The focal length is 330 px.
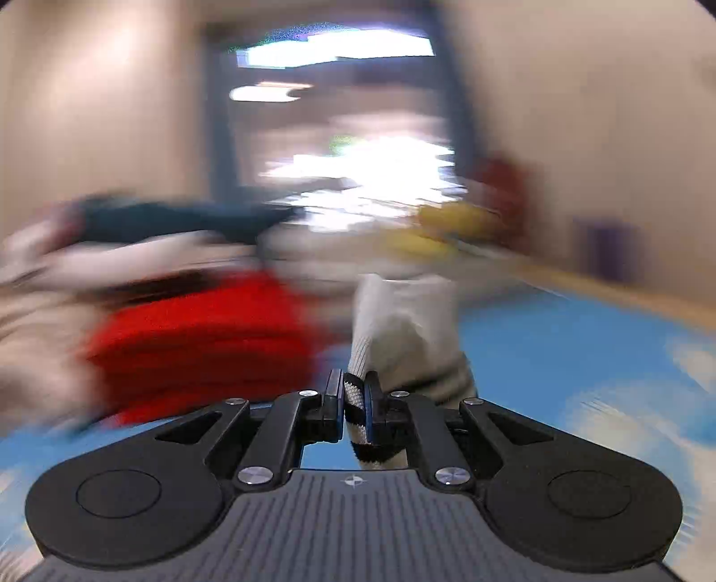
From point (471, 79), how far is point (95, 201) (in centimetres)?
163.6

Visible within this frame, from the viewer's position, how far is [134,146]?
3.531ft

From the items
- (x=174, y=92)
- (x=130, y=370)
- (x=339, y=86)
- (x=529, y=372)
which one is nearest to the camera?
(x=529, y=372)

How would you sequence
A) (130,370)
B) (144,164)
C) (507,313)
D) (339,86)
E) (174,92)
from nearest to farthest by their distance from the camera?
(130,370)
(507,313)
(144,164)
(174,92)
(339,86)

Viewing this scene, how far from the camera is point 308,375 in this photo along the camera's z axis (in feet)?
2.057

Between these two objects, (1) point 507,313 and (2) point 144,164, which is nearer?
(1) point 507,313

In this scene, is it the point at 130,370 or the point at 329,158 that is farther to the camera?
the point at 329,158

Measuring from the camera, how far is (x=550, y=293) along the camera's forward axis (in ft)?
2.529

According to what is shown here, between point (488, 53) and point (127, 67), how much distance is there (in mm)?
1731

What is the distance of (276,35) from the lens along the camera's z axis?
5.039 ft

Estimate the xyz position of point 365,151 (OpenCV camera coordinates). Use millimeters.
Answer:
(57, -842, 1773)

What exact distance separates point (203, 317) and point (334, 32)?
6.383 feet

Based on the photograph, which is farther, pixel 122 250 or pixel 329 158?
pixel 329 158

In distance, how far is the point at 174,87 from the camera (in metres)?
1.203

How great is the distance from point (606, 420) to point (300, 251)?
0.715m

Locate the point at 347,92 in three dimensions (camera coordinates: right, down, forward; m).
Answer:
(-0.051, -1.203, 1.675)

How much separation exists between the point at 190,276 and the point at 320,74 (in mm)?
1612

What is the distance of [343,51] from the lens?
160.8cm

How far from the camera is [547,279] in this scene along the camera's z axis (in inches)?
34.39

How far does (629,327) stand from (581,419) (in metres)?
0.299

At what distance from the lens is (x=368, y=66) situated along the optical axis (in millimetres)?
1642

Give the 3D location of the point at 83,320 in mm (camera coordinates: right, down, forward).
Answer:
(-656, 49, 603)

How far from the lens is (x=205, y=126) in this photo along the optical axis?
144.5 cm
